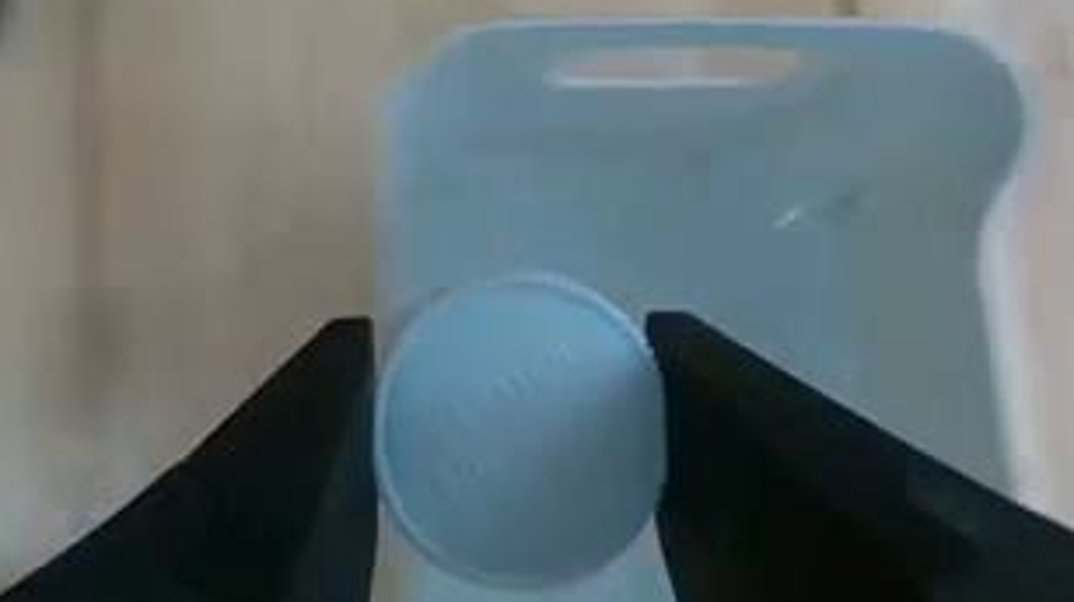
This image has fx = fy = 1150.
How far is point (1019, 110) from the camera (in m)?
0.228
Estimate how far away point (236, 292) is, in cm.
28.0
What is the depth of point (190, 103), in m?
0.289
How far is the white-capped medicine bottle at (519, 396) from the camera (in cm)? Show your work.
Real size ≈ 2.5 cm
Edges: (519, 278), (519, 589)
Apparent size = 589 - 278 = 311 px
Distance from the camera = focal length × real size / apparent size = 1150 × 2.5 / 311 = 9.2 cm
